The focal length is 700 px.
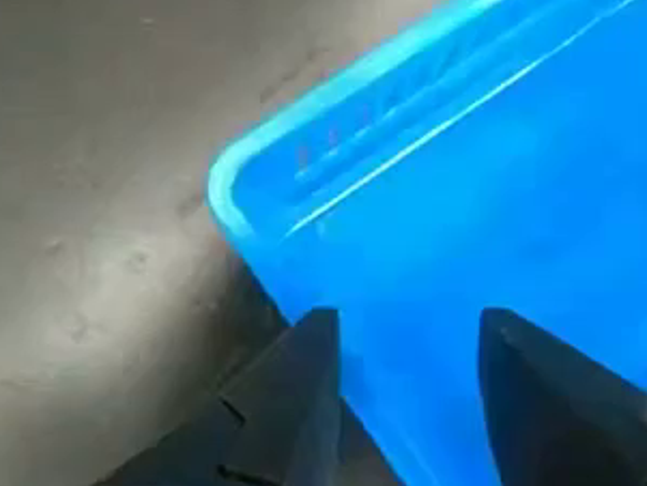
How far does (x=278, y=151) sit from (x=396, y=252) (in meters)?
0.058

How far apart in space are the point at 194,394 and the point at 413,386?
51mm

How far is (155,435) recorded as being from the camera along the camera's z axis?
162 mm

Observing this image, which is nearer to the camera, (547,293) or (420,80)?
(420,80)

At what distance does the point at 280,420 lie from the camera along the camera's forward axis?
72 mm

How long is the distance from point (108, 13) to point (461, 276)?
10.7 centimetres

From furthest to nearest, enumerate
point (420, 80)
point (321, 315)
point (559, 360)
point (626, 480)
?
point (420, 80), point (321, 315), point (559, 360), point (626, 480)

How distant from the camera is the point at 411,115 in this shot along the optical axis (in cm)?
15.1

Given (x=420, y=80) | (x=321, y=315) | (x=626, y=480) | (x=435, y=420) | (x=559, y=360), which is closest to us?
(x=626, y=480)

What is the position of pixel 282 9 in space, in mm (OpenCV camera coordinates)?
(-10, -60, 181)

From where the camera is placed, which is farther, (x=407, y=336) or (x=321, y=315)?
(x=407, y=336)

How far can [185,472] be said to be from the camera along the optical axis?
0.063 metres

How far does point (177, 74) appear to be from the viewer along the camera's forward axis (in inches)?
6.86

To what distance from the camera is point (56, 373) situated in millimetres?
160

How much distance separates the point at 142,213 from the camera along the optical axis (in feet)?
0.552

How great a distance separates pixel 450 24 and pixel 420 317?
7.2cm

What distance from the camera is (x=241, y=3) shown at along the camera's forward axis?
0.180 metres

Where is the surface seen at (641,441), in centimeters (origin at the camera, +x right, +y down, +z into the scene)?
(2.9, 1.8, 6.3)

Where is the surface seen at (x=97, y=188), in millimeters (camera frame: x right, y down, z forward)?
(-53, -13, 167)

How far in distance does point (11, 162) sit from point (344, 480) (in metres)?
0.108

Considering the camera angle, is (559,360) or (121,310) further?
(121,310)

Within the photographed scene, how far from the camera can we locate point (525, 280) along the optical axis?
0.169 meters

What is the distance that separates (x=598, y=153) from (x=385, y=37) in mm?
63
